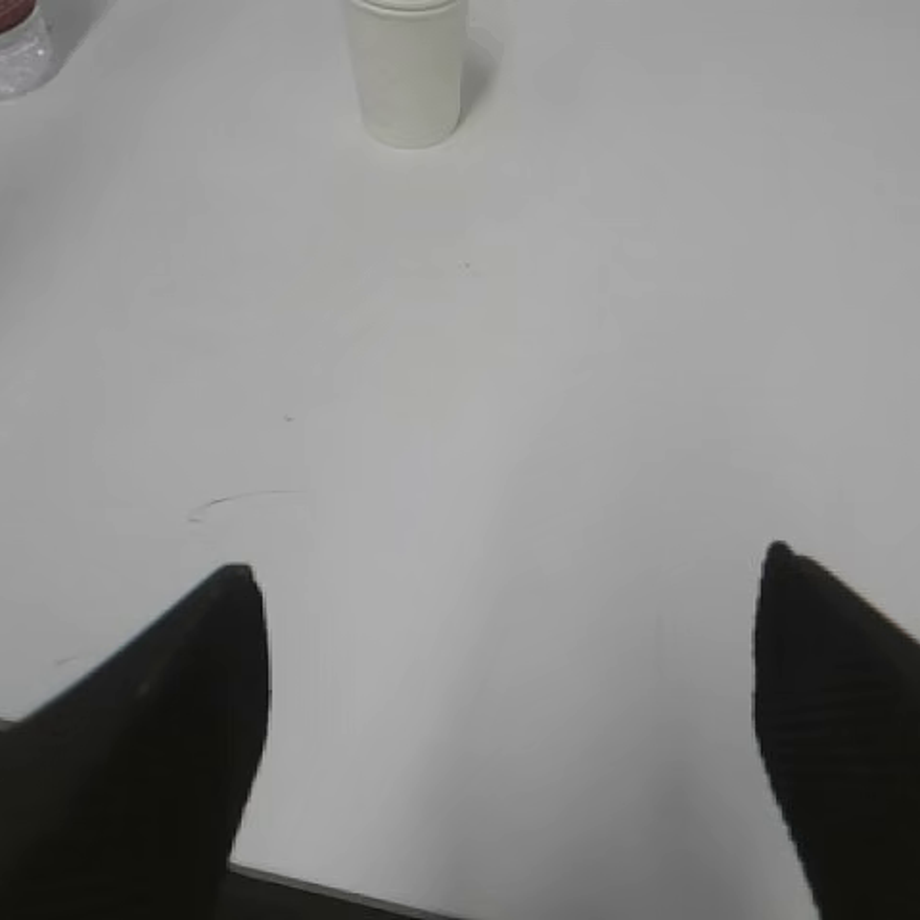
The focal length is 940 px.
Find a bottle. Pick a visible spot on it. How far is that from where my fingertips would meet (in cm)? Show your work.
Where the fingertips would meet: at (512, 622), depth ≈ 12.1 cm
Bottle: at (409, 43), depth ≈ 43.8 cm
Forward = object depth - fingertip depth = 43.8 - 12.1 = 31.7 cm
Right of the fingertips ≈ -5.1 cm
Down from the fingertips ≈ -20.2 cm
Distance = sqrt(forward^2 + right^2 + down^2) = sqrt(31.7^2 + (-5.1)^2 + (-20.2)^2) = 37.9 cm
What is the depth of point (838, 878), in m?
0.097
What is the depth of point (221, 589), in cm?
10.8
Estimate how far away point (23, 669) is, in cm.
32.1
